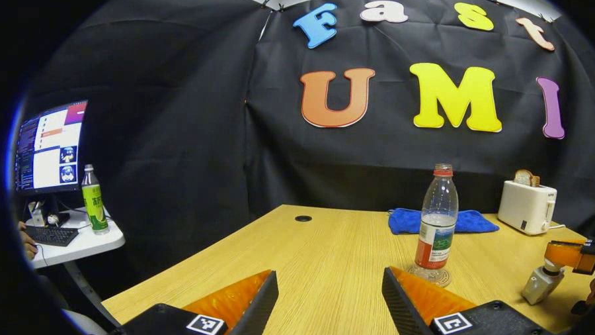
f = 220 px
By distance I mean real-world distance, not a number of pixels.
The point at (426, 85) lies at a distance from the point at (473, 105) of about 0.18m.
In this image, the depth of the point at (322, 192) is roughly 0.76m.
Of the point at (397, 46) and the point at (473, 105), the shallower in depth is the point at (473, 105).
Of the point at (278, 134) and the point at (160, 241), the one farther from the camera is the point at (278, 134).
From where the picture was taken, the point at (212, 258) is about 0.36m away.
